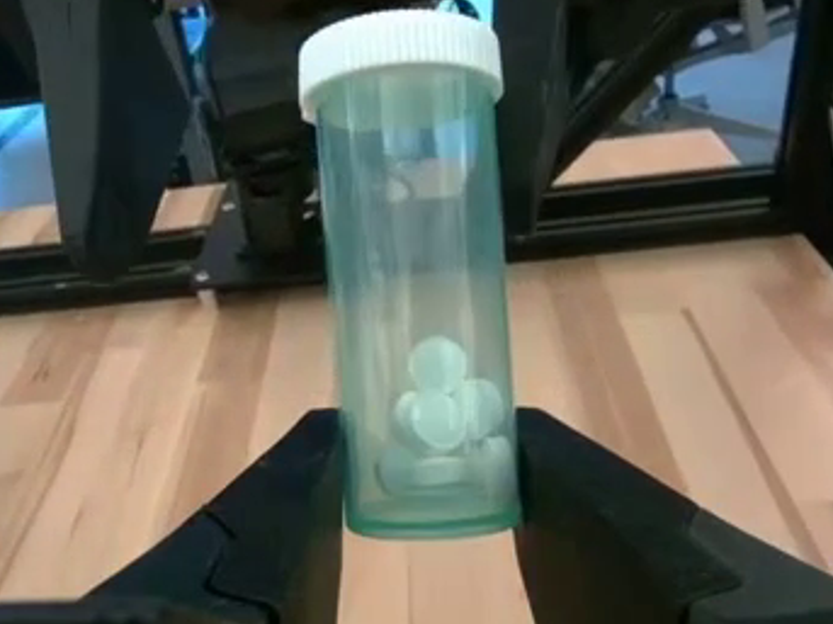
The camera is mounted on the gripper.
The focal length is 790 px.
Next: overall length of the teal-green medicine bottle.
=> 6.6cm
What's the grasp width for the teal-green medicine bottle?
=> 2.3cm
